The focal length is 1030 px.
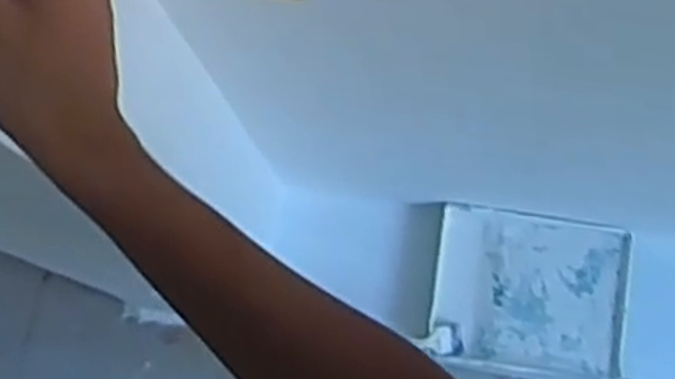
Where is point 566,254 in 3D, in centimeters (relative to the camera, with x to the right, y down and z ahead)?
(41.4, 11.8, 185.2)

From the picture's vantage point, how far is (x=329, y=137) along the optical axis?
1.876 m

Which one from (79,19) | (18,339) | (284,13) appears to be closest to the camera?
(79,19)

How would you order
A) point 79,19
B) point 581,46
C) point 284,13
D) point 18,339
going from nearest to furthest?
point 79,19, point 581,46, point 284,13, point 18,339

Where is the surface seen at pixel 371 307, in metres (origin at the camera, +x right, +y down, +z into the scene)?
(0.062, 0.213, 1.861)

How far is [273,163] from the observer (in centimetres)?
191.3

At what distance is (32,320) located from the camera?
95.20 inches

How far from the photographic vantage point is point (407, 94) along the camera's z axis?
5.919 feet

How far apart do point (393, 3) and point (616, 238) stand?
58.8cm

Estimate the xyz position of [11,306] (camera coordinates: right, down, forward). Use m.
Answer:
(-0.740, 0.266, 2.415)

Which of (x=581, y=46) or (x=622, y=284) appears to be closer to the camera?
(x=581, y=46)

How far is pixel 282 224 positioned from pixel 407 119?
11.37 inches

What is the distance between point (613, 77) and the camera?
5.230 ft

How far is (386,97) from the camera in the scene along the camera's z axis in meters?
1.822

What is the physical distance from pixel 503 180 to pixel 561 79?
0.880 ft

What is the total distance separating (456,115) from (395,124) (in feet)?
0.392

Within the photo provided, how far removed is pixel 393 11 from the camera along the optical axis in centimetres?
172.5

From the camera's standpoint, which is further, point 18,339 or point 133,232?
point 18,339

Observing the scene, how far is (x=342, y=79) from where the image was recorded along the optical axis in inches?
71.97

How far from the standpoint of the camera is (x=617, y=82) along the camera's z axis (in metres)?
1.596

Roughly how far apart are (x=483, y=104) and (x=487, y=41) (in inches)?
5.00

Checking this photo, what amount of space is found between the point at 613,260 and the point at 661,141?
0.259 metres

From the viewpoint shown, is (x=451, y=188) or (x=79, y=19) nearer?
(x=79, y=19)
